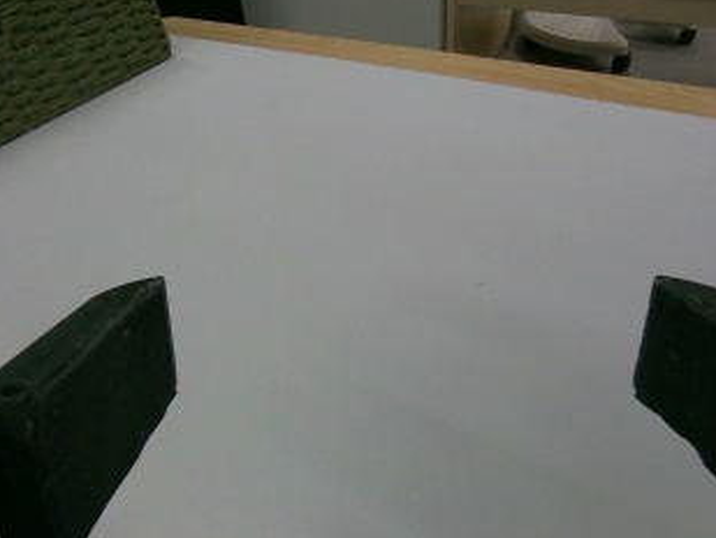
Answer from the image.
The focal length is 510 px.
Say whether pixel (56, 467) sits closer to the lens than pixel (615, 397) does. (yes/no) Yes.
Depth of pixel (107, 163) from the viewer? Along the camera's viewing axis, pixel (107, 163) is 15.1 inches out.
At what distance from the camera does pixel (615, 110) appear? Pixel (615, 110) is at a depth of 14.5 inches.
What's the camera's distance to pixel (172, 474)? Pixel (172, 474) appears at a camera distance of 8.0 inches.
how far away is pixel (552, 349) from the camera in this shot Measured from the camera, pixel (552, 349) is 8.9 inches away.
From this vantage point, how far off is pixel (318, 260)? From the lens, pixel (318, 260) is about 11.2 inches away.
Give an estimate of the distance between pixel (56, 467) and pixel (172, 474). The distance separating pixel (56, 467) and pixel (172, 474) is roughly 6.1 inches.
